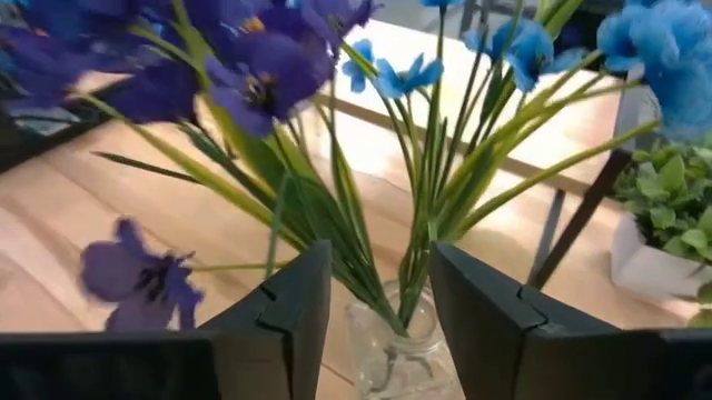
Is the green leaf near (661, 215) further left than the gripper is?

No

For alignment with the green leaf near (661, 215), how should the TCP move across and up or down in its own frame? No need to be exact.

Right: 9in, then down: 2in

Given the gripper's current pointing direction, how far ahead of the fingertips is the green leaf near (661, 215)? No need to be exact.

6in

